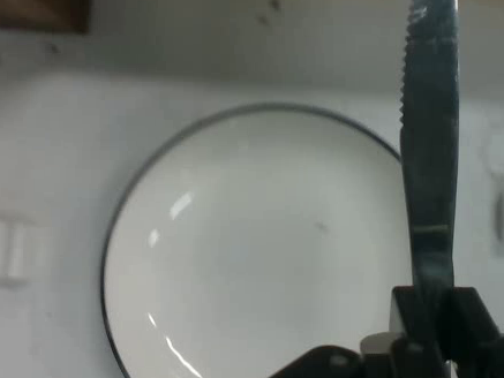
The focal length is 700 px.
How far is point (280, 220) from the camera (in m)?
0.372
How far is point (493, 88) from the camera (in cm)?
37.6
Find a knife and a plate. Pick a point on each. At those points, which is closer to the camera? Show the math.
Knife: pixel (430, 58), depth ≈ 17.1 cm
Plate: pixel (258, 242), depth ≈ 37.1 cm
Comparison: 17.1 < 37.1
Closer to the camera: knife
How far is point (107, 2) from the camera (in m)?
0.391
